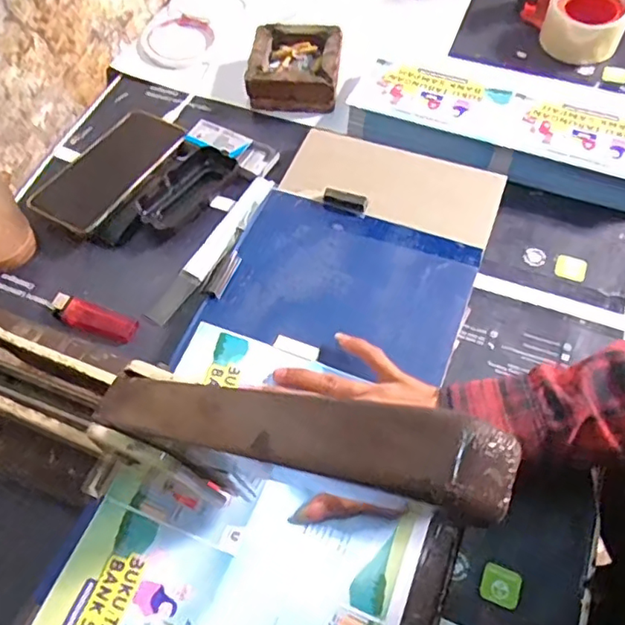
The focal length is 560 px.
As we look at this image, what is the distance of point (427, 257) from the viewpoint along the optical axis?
49.0 cm

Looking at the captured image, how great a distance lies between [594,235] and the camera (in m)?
0.527

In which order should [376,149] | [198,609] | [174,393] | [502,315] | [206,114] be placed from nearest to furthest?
1. [174,393]
2. [198,609]
3. [502,315]
4. [376,149]
5. [206,114]

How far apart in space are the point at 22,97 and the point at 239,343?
1.187ft

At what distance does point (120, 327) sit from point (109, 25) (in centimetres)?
39.7

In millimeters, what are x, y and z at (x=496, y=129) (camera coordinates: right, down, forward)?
(177, -176, 536)

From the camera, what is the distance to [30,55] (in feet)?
1.852

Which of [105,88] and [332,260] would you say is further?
[105,88]

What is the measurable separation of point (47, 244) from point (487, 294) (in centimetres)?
42.5

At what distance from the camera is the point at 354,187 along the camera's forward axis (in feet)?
1.738

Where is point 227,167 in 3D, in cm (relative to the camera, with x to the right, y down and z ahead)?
(-8.8, -15.1, 57.6)

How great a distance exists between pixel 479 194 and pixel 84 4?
0.476 metres

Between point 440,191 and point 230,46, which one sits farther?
point 230,46

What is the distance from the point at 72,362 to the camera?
0.375 meters

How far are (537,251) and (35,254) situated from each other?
48.2 cm

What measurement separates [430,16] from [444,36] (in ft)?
0.181

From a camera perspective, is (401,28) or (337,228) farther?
(401,28)

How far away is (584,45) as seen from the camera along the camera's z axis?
2.116ft

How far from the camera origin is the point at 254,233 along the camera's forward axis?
510 mm

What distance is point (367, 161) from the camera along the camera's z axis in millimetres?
552

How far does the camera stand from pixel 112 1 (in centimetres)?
65.5

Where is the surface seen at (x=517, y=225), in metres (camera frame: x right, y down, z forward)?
(0.196, -0.083, 0.531)

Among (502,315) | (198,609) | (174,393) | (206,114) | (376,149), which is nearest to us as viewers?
(174,393)
